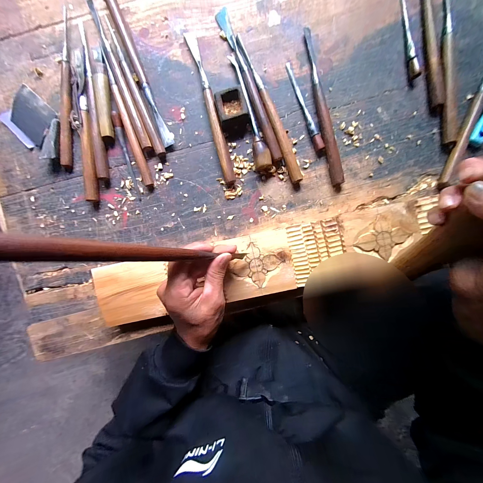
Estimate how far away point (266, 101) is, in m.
0.338
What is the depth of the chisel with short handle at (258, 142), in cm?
34.2
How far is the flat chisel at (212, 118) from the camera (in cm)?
35.0
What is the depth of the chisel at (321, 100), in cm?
34.6
